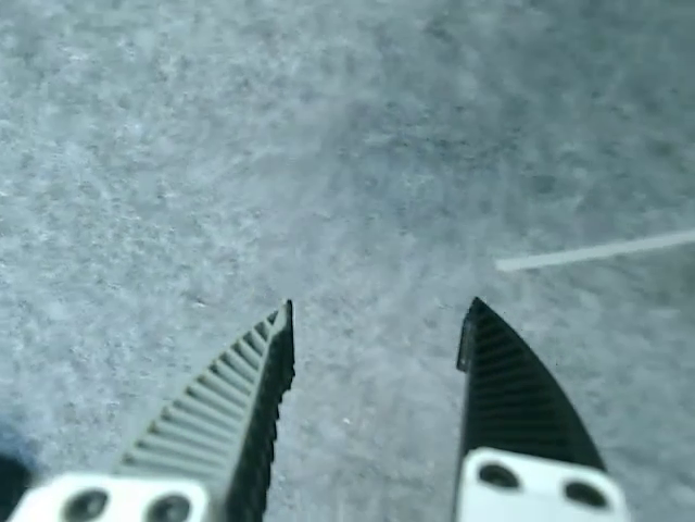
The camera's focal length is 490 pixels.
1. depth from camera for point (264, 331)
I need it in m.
0.120 metres
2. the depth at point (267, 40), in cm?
16.0 centimetres
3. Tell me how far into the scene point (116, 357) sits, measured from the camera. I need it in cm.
20.5 centimetres
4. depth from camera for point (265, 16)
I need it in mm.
158 millimetres
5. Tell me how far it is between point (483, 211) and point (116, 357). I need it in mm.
158 millimetres
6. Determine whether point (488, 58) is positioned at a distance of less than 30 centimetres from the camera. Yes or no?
yes
